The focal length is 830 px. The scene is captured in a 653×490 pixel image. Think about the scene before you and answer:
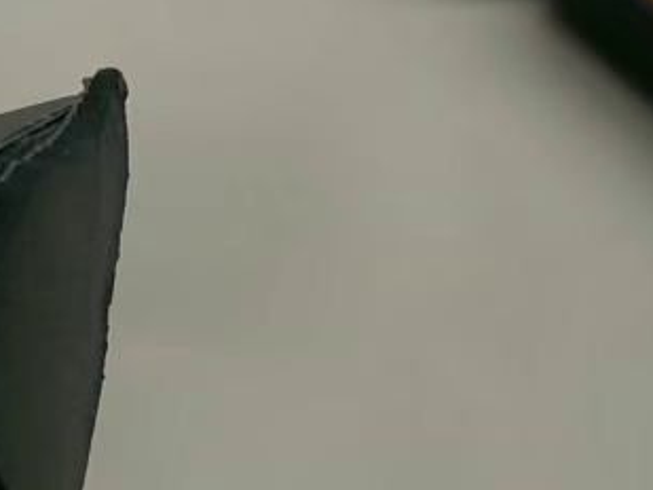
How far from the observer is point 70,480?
0.245 ft

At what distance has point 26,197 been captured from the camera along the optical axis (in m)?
0.07

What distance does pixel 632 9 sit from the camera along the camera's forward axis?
216 mm

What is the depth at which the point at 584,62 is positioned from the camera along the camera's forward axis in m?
0.23
